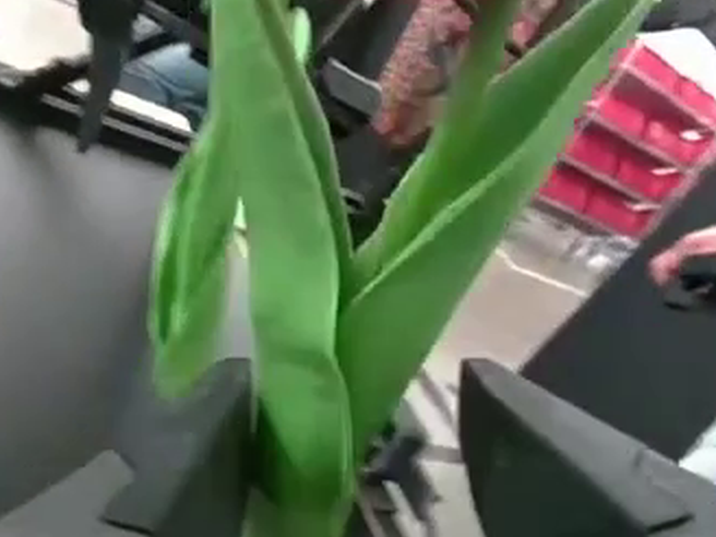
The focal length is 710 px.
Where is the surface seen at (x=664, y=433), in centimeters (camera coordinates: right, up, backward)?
(87.8, -47.6, -210.5)

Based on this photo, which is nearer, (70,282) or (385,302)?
(385,302)

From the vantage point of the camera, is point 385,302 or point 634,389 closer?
point 385,302

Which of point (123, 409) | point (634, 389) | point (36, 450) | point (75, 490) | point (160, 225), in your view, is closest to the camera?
point (75, 490)

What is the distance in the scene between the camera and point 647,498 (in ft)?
0.215

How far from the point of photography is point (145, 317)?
1.608 ft

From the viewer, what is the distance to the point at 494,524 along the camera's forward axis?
0.298ft

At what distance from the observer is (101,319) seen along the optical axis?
0.462 meters

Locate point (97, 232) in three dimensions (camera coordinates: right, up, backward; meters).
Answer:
(-0.209, 0.029, -0.549)

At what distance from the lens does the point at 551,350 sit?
8.621 feet

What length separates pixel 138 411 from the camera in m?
0.409

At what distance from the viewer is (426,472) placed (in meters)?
0.481

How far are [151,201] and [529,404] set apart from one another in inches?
23.76

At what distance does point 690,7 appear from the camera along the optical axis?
2.366 feet

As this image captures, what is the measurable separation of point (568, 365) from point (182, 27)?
2.367 meters

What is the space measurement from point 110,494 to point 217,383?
0.029 m

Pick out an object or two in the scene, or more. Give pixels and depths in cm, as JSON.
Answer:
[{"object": "green leaf", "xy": [289, 463], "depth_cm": 10.1}]

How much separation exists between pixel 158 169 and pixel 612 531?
70.2 cm
